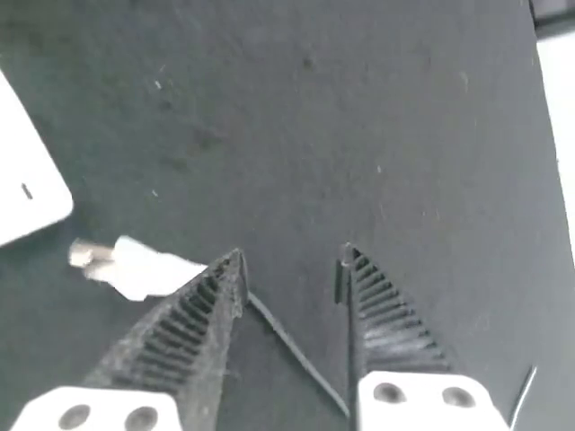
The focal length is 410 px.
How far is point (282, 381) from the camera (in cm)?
18.4
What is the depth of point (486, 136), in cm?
27.9
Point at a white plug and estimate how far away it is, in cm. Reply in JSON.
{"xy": [136, 267], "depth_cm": 14.2}
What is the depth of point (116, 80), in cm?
13.5
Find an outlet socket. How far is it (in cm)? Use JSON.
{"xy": [28, 189], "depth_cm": 10.7}
